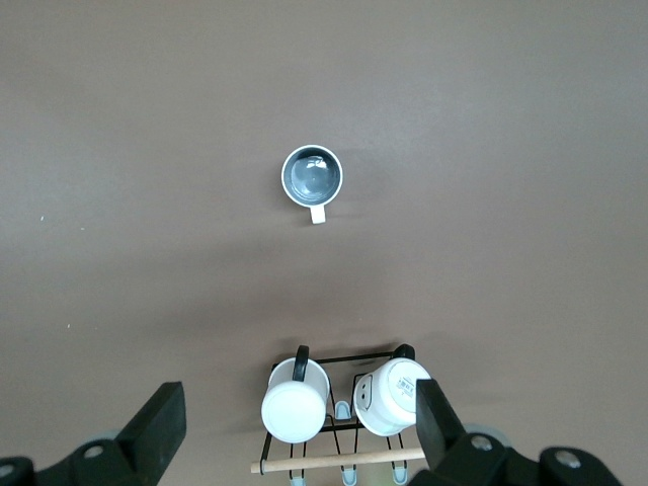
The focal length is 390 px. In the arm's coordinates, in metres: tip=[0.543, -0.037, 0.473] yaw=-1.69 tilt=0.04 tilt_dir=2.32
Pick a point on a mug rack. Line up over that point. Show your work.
Mug rack: at (340, 414)
Where the gripper would land: (324, 239)
Error right in the picture: about 0.022 m
Error up in the picture: about -0.217 m
Picture right, in the arm's axes = (cos(yaw), sin(yaw)) = (cos(-1.69), sin(-1.69)) = (-0.119, -0.993)
Picture up, in the arm's axes = (-sin(yaw), cos(yaw)) = (0.993, -0.119)
Move = error right * picture right + error up * picture up = 0.022 * (-0.119, -0.993) + (-0.217) * (0.993, -0.119) = (-0.218, 0.004) m
Goal = tip + move = (0.543, -0.037) + (-0.218, 0.004) = (0.325, -0.033) m
Distance to move = sqrt((-0.218)^2 + 0.004^2) = 0.218 m
Lined up to begin with (within 0.02 m)? 0.218 >= 0.02, so no
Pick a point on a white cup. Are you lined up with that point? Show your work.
White cup: at (386, 392)
Where the gripper would land: (324, 239)
Error right in the picture: about 0.081 m
Error up in the picture: about -0.183 m
Picture right, in the arm's axes = (cos(yaw), sin(yaw)) = (cos(-1.69), sin(-1.69)) = (-0.119, -0.993)
Picture up, in the arm's axes = (-sin(yaw), cos(yaw)) = (0.993, -0.119)
Move = error right * picture right + error up * picture up = 0.081 * (-0.119, -0.993) + (-0.183) * (0.993, -0.119) = (-0.191, -0.059) m
Goal = tip + move = (0.543, -0.037) + (-0.191, -0.059) = (0.352, -0.096) m
Distance to move = sqrt((-0.191)^2 + (-0.059)^2) = 0.200 m
Lined up (within 0.02 m)? 0.200 >= 0.02, so no
